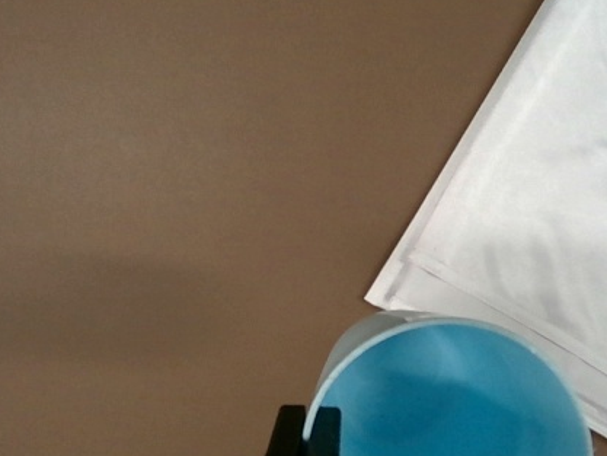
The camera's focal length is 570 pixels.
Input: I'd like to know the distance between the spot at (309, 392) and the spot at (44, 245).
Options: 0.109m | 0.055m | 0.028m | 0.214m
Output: 0.214m
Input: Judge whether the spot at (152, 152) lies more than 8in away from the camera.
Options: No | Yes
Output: Yes
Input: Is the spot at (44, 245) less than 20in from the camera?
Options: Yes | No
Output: Yes
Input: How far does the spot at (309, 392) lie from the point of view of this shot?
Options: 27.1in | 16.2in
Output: 16.2in
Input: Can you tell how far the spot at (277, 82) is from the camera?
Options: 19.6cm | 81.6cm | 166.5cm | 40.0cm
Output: 40.0cm
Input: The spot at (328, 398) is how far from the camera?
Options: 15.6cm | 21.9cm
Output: 21.9cm
